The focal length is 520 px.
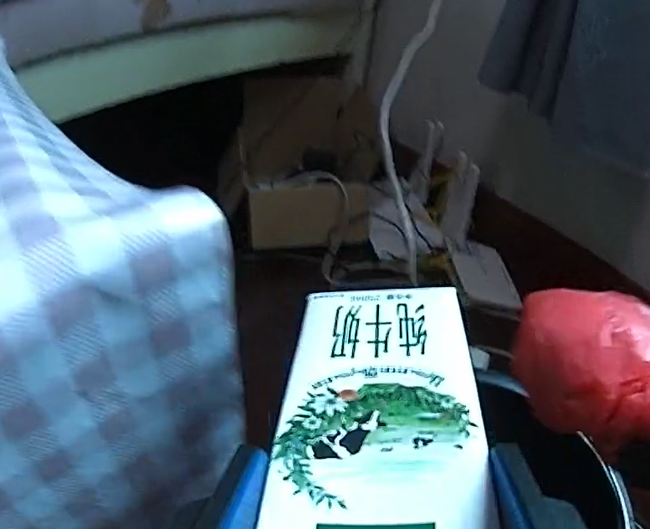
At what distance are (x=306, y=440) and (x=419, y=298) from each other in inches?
2.54

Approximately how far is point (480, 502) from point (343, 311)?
0.076 metres

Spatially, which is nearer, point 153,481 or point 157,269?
point 157,269

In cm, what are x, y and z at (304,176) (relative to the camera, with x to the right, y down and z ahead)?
(-4.0, -17.0, 98.0)

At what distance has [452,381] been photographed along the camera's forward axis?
5.04 inches

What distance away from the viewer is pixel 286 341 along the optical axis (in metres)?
0.705

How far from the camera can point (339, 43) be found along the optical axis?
3.100 ft

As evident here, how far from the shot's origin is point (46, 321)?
0.132 m

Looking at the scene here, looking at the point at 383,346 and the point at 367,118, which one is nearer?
the point at 383,346

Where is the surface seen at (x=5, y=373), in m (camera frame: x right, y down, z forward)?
(-0.095, 0.029, 0.127)

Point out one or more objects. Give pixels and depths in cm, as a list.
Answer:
- white-and-green milk carton (377, 469): 10.6 cm
- round black bin (607, 511): 27.9 cm
- red plastic bag (616, 372): 16.0 cm

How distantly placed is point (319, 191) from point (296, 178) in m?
0.175

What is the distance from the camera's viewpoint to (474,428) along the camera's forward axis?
114 millimetres

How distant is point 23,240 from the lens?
13.6 cm

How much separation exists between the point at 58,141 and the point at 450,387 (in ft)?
0.753

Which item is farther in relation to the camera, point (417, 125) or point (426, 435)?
point (417, 125)

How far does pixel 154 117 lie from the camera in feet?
3.297

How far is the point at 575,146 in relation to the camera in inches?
22.41
